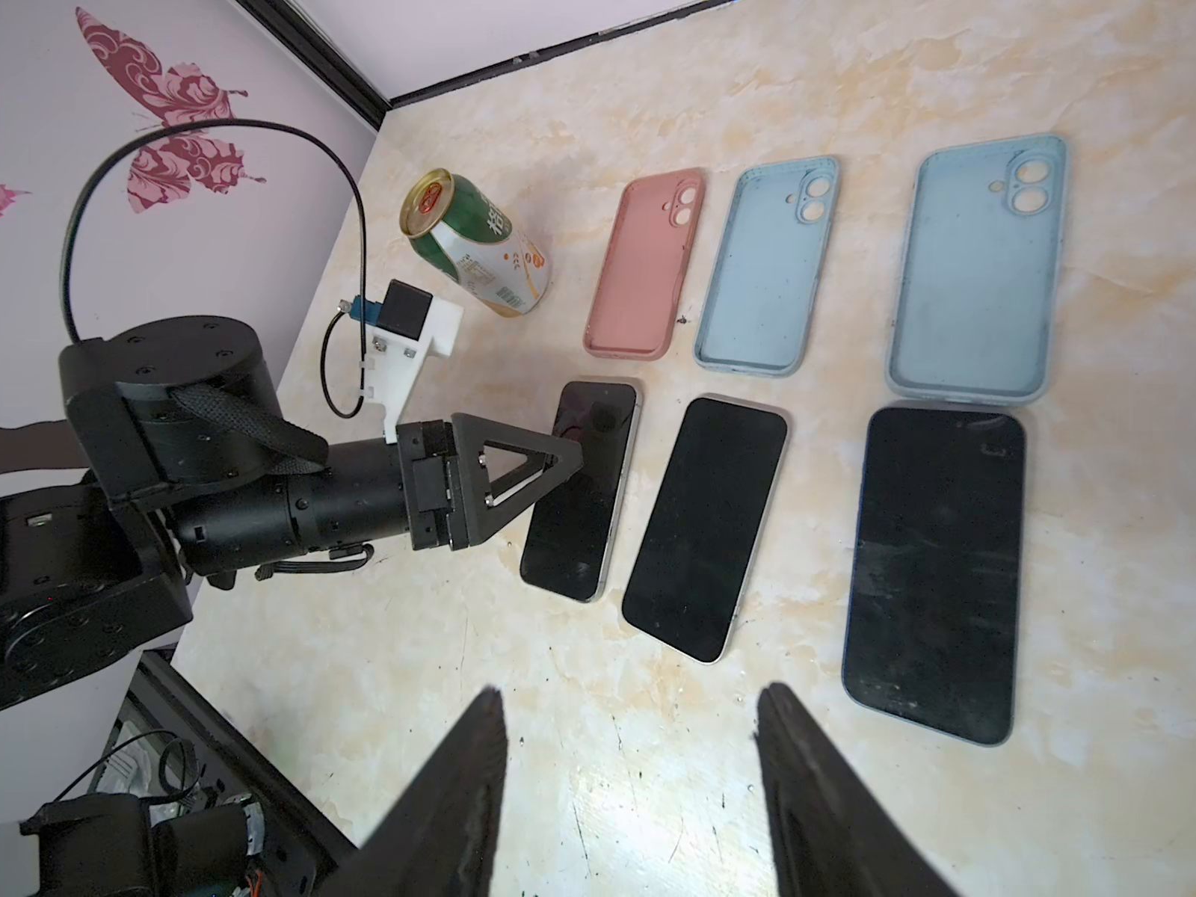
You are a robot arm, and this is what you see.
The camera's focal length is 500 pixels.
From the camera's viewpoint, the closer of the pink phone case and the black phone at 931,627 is the black phone.
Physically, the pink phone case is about 154 millimeters in length.
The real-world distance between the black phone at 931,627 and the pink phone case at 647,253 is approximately 308 millimeters.
